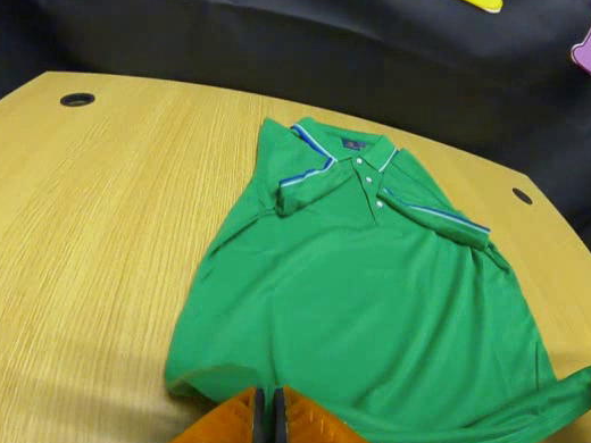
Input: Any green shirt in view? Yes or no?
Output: Yes.
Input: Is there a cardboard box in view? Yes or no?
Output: No.
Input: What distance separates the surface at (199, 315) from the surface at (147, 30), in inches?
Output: About 18.7 in.
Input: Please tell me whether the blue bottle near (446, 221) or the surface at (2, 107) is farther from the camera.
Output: No blue bottle visible.
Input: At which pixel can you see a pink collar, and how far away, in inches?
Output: Pink collar not found.
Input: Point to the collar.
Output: (342, 149)
